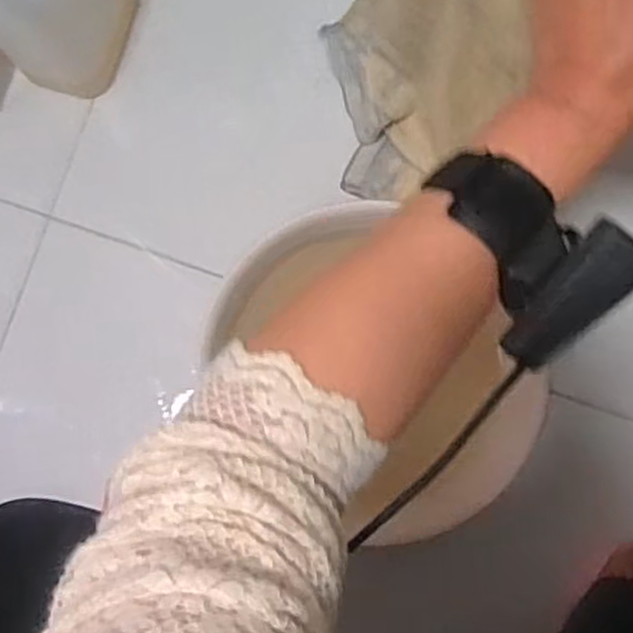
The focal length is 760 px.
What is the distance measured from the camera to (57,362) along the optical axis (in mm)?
824

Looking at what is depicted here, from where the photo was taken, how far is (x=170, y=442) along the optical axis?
0.932ft

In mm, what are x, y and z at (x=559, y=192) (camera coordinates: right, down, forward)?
(104, -53, 344)

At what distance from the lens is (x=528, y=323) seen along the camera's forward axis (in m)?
0.34

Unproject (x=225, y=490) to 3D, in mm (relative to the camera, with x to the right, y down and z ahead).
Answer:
(-32, 60, 257)

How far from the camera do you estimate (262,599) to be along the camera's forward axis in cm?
23.3

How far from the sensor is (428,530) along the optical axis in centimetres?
68.5

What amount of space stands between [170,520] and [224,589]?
37 millimetres

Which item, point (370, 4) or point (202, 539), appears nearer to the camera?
point (202, 539)

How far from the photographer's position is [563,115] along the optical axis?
33.5cm

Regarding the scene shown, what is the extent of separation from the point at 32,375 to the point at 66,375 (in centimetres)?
3.6

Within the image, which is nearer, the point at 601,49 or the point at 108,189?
the point at 601,49

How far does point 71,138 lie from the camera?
829mm

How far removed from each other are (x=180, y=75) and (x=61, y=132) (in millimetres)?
159

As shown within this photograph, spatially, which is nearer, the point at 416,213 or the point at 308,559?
the point at 308,559

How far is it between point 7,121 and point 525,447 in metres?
0.64

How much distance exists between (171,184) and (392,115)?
28.7 cm

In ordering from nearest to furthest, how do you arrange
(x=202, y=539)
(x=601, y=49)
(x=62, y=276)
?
(x=202, y=539) → (x=601, y=49) → (x=62, y=276)

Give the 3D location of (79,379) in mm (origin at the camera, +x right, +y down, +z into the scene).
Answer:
(-267, 71, 826)

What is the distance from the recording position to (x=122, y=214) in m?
0.89

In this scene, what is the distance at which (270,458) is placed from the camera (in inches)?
10.99

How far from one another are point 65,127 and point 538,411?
571mm

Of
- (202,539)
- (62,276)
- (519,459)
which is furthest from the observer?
(62,276)
